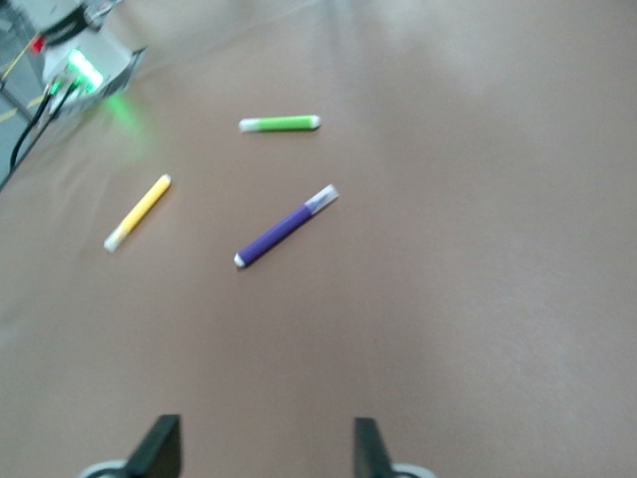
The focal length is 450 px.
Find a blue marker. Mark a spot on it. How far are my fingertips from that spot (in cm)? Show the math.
Where the fingertips would meet: at (270, 438), depth ≈ 16.4 cm
Blue marker: at (252, 252), depth ≈ 47.2 cm
Forward = object depth - fingertip depth = 47.2 - 16.4 = 30.8 cm
Right of the fingertips ≈ -3.9 cm
Down from the fingertips ≈ -8.5 cm
Total distance = sqrt(forward^2 + right^2 + down^2) = sqrt(30.8^2 + (-3.9)^2 + (-8.5)^2) = 32.2 cm
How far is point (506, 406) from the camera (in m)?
0.30
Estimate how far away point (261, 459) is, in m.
0.34
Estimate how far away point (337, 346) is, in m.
0.38
